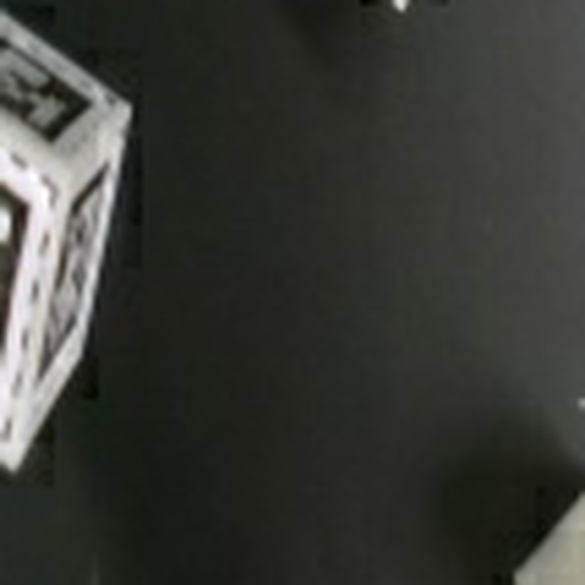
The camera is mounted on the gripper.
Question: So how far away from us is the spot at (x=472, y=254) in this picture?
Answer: about 16cm

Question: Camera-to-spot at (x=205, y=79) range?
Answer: about 17cm

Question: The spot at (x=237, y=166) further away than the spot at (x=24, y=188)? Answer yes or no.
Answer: yes

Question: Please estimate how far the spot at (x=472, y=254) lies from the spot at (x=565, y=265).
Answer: about 2cm

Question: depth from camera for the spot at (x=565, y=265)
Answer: about 16cm

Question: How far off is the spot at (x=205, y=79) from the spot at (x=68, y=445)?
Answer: about 5cm

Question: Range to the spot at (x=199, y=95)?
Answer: about 17cm

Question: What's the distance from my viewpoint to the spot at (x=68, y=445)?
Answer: about 18cm

